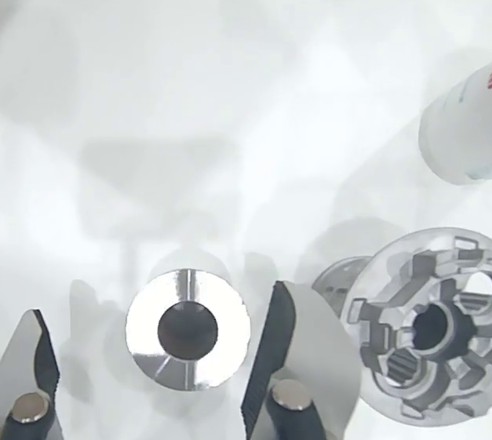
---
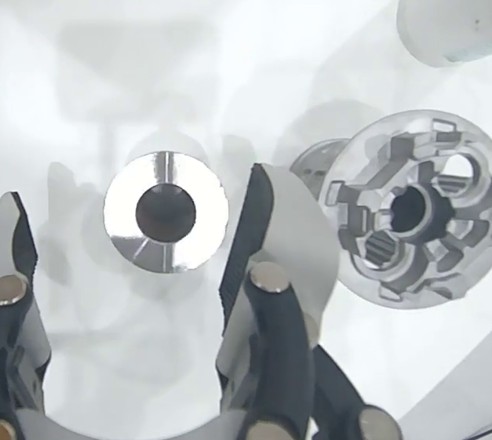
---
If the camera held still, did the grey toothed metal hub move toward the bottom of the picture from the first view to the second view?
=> no
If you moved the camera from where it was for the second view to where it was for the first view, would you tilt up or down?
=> up
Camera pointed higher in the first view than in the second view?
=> yes
